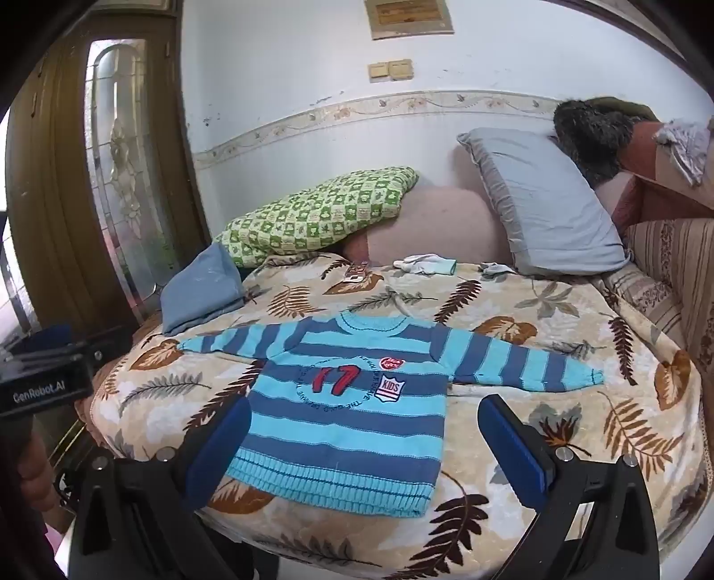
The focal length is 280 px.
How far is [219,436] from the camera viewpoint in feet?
0.264

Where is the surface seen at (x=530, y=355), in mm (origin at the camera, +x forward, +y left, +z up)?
(404, -288, -70)

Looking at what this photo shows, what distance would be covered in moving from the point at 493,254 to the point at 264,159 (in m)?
1.066

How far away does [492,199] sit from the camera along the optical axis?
0.680m

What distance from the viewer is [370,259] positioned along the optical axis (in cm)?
83.6

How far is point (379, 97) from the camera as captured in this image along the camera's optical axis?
821 mm

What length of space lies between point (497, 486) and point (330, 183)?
0.964 metres

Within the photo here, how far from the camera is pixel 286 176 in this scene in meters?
1.103

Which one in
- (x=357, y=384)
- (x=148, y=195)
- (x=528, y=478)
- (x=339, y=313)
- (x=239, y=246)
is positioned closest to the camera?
(x=528, y=478)

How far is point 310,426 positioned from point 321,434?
0.021 meters

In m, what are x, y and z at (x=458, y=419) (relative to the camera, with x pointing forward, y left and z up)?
(0.334, -0.128, -0.141)

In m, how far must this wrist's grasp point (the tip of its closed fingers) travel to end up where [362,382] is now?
0.279

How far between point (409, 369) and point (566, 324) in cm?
36.2

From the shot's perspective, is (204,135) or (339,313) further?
(204,135)

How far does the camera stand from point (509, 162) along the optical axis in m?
0.629

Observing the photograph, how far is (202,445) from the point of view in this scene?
70mm

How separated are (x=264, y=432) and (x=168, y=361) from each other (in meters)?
0.348

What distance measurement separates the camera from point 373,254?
0.828 metres

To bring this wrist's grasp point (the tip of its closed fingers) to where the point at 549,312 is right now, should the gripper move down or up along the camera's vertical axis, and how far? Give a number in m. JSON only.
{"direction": "up", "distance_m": 0.040}

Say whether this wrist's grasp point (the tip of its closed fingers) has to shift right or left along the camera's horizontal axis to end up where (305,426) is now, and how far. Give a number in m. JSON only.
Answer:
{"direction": "left", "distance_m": 0.077}

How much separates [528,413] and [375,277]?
0.525 m

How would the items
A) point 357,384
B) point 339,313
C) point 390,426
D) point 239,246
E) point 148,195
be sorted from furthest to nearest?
point 148,195
point 239,246
point 339,313
point 357,384
point 390,426

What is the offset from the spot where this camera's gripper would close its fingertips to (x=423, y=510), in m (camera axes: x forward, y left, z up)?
(0.101, -0.063, -0.169)

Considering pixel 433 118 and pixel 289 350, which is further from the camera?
pixel 433 118

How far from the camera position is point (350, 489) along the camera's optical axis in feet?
0.854

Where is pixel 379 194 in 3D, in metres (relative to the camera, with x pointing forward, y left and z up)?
(0.720, -0.047, 0.337)

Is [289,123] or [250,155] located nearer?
[289,123]
